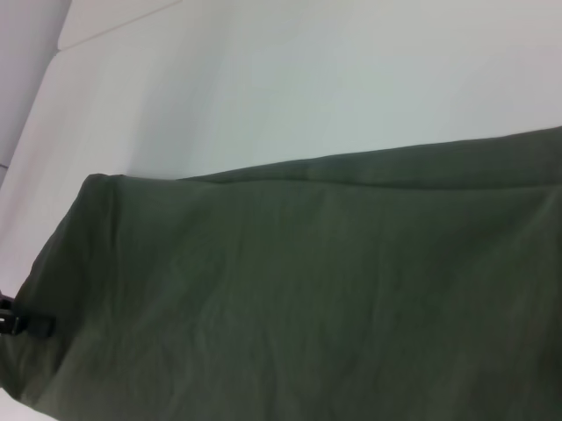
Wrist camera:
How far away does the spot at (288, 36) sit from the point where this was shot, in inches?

17.5 inches

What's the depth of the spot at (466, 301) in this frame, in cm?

26.7 centimeters

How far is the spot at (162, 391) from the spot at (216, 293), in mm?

86 millimeters

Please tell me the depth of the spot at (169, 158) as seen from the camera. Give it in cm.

51.2 centimeters

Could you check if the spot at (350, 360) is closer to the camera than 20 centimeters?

no

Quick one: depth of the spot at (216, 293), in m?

0.401 meters

